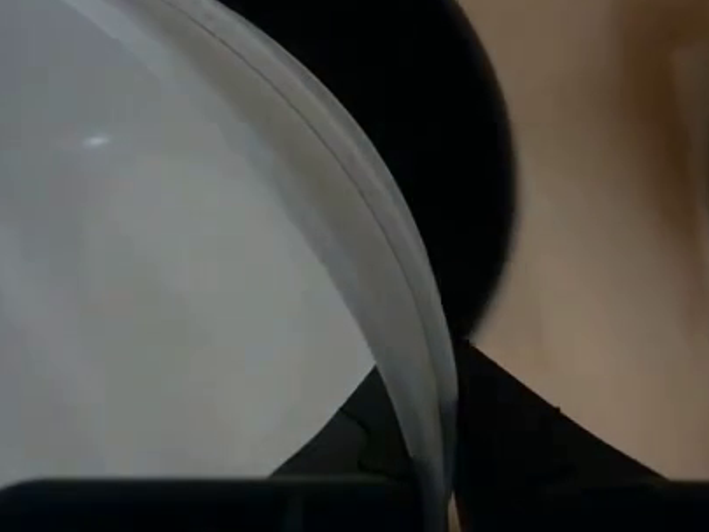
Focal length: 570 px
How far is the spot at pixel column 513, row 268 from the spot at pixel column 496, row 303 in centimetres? They're about 1.6 cm apart.
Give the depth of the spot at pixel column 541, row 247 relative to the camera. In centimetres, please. Roughly 21.2 cm.
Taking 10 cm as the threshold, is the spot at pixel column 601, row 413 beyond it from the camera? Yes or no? Yes.
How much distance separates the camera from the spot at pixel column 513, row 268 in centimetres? 21.7 cm, roughly.
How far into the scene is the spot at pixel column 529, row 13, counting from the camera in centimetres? 18.2 cm.
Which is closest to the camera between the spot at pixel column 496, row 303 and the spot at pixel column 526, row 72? Should be the spot at pixel column 526, row 72.
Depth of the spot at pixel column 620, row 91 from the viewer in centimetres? It's about 18.7 cm away.
